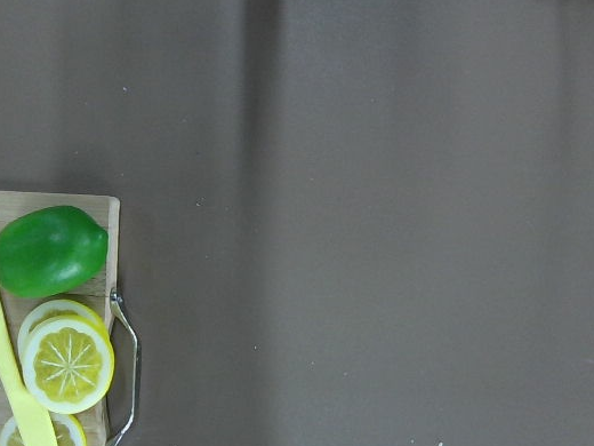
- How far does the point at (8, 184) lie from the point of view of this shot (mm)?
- 351 mm
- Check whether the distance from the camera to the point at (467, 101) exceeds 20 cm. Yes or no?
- yes
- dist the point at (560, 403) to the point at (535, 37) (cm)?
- 23 cm
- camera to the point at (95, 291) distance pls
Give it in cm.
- 33 cm
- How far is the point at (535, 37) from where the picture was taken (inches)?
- 14 in
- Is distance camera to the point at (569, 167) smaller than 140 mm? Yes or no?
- no
